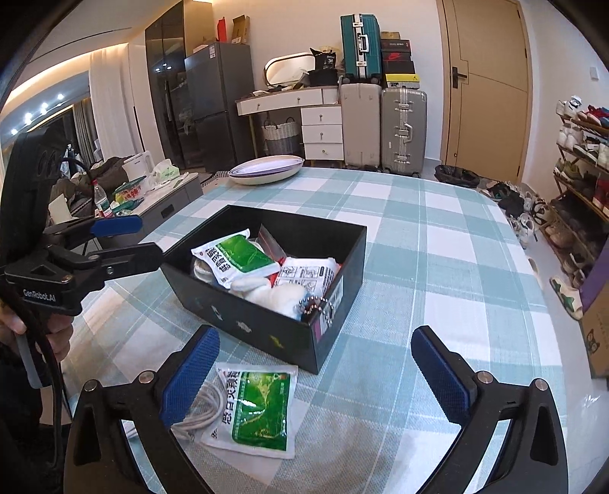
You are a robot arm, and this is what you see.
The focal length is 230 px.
> distance camera the black box at (247, 323)
In m, please.
0.17 m
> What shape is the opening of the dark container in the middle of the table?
Rectangular.
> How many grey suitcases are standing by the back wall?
There are two grey suitcases by the back wall.
> I need to know: is the spot at (412, 175) nearer the camera than the spot at (274, 293) is?
no
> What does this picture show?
A gripper is held over a table with a checked cloth, where an open box holds packets and other small items, in a home with suitcases, a fridge and a shoe rack in the background.
